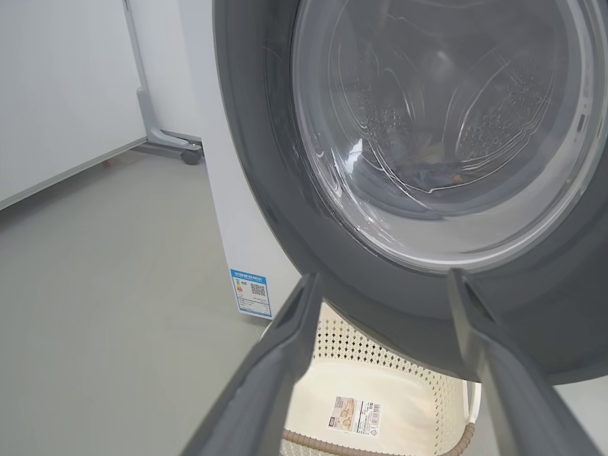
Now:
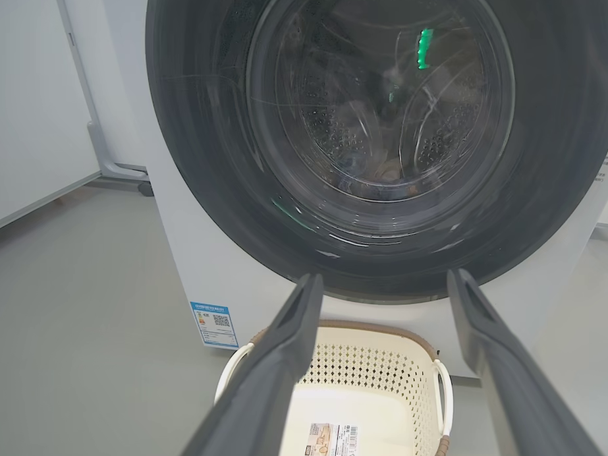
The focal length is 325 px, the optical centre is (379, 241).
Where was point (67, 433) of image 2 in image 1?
[110, 381]
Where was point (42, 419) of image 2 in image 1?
[88, 366]
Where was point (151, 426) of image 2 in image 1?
[187, 382]
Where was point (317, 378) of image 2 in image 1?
[344, 354]
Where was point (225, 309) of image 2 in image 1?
[263, 279]
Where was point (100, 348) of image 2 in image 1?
[143, 305]
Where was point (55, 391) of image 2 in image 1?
[100, 341]
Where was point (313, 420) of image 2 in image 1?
[338, 394]
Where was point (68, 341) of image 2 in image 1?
[114, 296]
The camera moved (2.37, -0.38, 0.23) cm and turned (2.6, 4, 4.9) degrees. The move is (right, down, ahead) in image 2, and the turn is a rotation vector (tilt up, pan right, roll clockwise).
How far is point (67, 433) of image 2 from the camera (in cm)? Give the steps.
In image 1: (110, 381)
Lens distortion: too large to triangulate
Depth ≈ 40.9 cm
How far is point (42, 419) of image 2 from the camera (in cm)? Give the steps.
In image 1: (88, 366)
Lens distortion: too large to triangulate
Depth ≈ 41.1 cm
